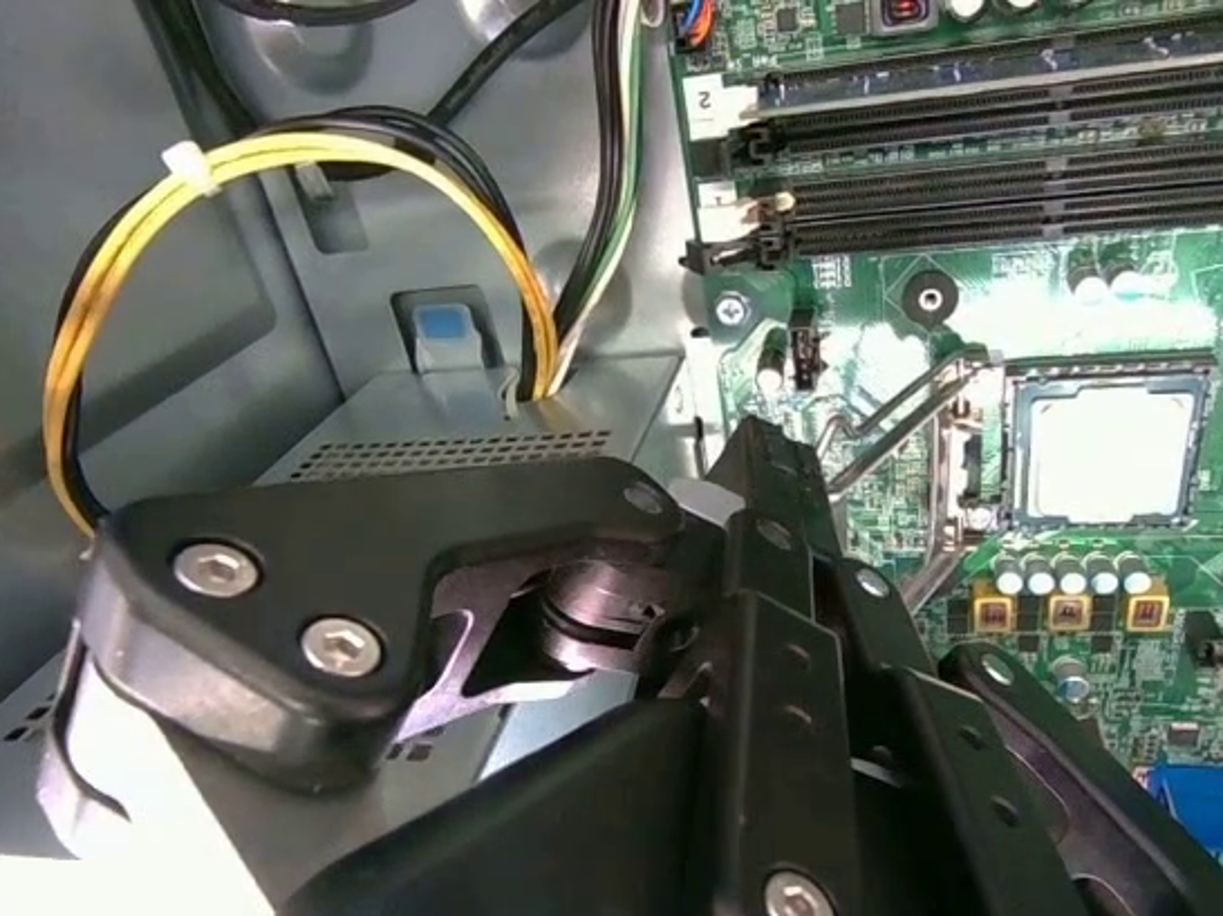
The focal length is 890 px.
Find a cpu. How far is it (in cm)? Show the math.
Position in the image: (1112, 449)
Edges: (1013, 449), (1195, 449)
Span in pixels = 1195 − 1013 = 182 px
Physical span ≈ 3.9 cm
Distance from the camera = focal length × physical span ÷ span in pixels = 890 × 3.9 ÷ 182 = 19.1 cm
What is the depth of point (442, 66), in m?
0.195
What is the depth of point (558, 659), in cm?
11.5
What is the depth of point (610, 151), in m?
0.184
